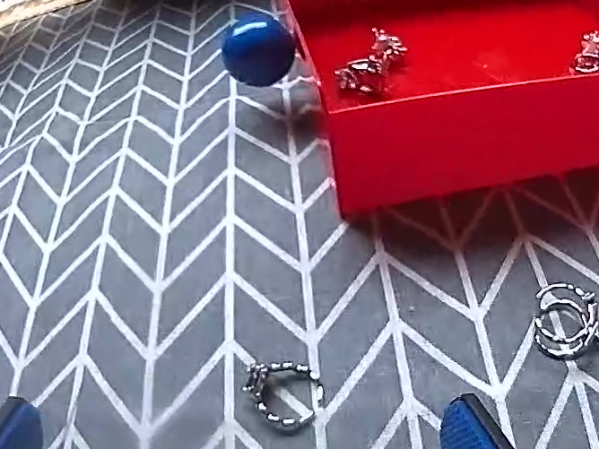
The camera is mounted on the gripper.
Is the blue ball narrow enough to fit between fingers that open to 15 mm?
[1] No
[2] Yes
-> 1
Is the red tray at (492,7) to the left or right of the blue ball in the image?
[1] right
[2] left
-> 1
